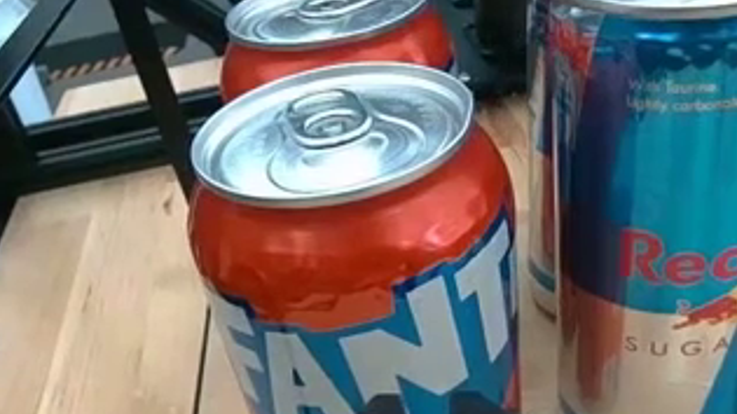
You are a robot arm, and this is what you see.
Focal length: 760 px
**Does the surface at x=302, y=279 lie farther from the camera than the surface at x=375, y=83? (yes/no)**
no

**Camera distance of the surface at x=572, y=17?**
approximately 152 millimetres

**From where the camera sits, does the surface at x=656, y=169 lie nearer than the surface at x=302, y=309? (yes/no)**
no

